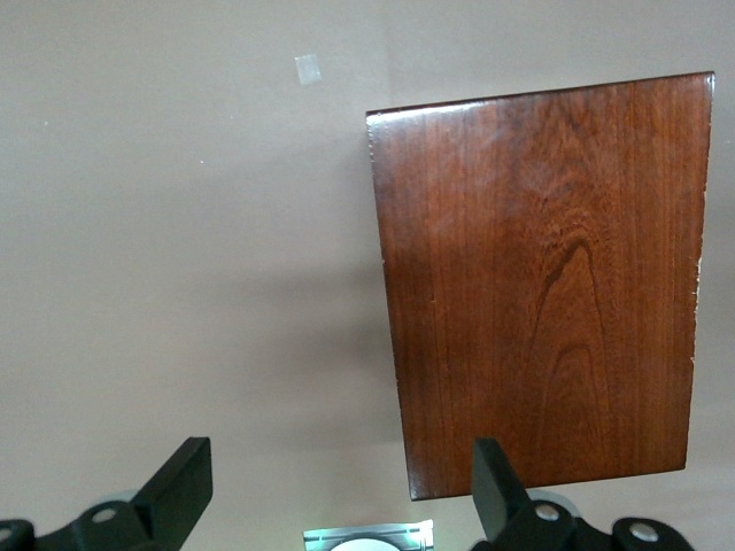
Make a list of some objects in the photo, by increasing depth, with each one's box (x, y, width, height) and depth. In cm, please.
brown wooden board: [368, 72, 345, 427], 35.3 cm
white tape piece: [295, 54, 27, 31], 50.6 cm

